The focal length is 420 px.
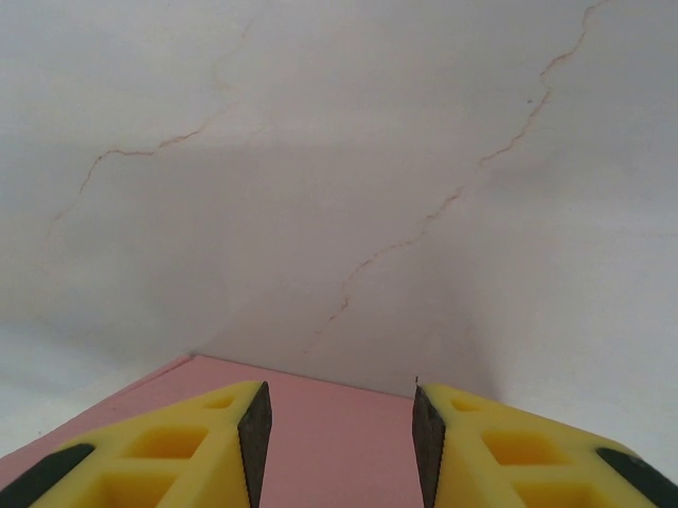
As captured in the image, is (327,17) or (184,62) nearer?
(327,17)

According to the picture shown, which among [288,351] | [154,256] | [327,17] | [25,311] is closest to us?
[327,17]

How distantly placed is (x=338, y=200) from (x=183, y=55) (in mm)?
105

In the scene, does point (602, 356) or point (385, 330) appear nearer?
point (602, 356)

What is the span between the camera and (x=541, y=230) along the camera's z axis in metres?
0.149

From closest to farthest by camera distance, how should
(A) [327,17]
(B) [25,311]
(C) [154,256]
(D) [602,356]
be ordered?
(D) [602,356] < (A) [327,17] < (C) [154,256] < (B) [25,311]

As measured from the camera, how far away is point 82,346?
250 mm

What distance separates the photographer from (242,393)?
83 mm

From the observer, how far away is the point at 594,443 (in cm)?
6.4

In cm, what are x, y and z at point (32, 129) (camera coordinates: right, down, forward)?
(-17.9, -7.3, 24.3)

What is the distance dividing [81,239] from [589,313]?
0.257 metres

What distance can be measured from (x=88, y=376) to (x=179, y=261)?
106mm

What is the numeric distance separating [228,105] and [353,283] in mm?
100

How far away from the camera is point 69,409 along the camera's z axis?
0.858 feet

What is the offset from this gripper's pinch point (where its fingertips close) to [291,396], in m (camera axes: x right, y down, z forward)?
(-0.021, 0.029, 0.089)

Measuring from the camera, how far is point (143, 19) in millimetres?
203

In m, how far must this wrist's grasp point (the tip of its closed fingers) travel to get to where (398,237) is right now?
0.088

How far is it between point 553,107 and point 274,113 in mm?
110

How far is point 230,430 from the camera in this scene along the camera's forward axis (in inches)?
2.68

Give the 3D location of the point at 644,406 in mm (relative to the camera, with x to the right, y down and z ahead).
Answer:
(107, 53, 144)

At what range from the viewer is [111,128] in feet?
0.719

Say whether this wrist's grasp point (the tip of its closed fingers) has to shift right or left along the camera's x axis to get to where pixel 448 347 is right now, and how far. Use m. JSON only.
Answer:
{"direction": "right", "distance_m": 0.044}

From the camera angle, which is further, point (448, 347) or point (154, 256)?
point (154, 256)

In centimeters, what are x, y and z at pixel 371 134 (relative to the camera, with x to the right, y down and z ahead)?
(1.4, -4.8, 16.8)

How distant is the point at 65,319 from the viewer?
0.252m

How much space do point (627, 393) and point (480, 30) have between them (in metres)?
0.139

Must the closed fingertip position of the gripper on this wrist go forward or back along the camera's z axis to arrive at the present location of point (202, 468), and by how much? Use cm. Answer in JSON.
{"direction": "back", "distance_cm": 3.6}
